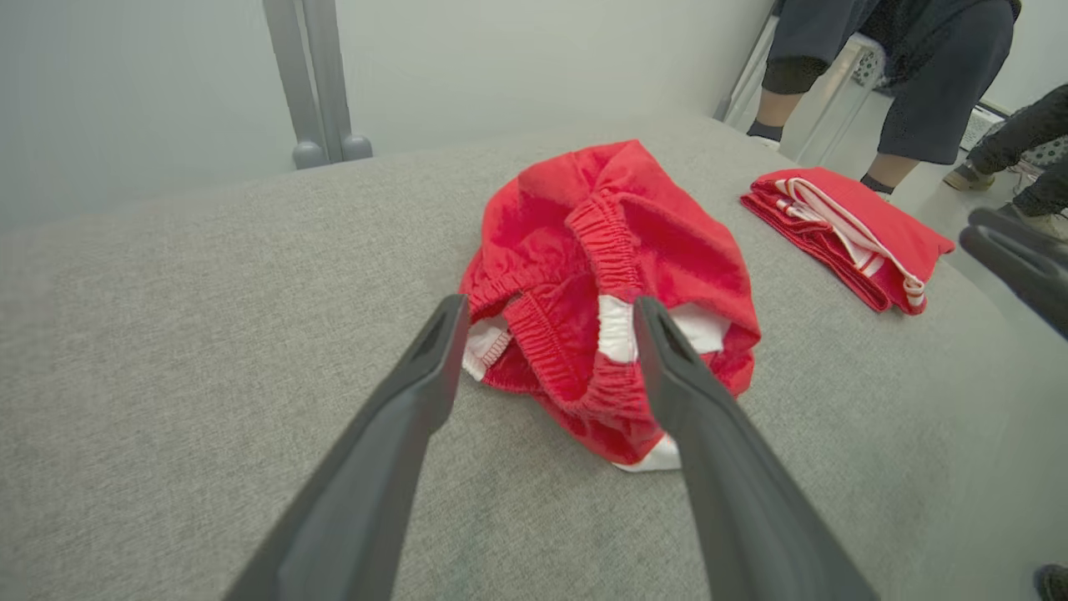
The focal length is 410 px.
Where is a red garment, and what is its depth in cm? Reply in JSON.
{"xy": [598, 234], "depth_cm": 15.0}
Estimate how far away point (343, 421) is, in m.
0.187
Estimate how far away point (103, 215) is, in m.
0.267
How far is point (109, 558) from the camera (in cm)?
13.8
